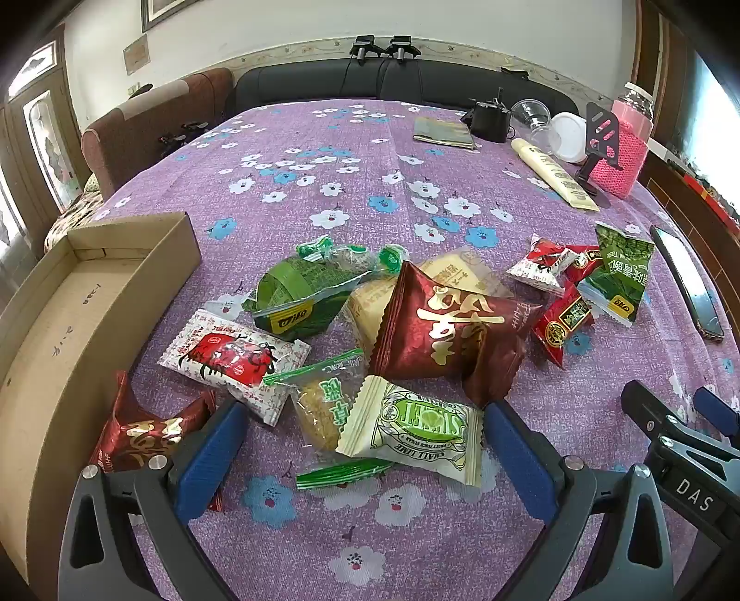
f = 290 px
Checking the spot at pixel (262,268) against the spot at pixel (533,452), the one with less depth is the spot at pixel (533,452).
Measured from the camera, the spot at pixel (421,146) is 28.7 cm away.
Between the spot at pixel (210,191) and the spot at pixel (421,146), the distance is 23.9 cm.
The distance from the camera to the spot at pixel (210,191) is 23.1 cm.
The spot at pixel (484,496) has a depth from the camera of 9.1 cm.
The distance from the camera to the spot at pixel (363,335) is 13.3 cm.
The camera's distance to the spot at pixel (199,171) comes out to 26.6 cm.
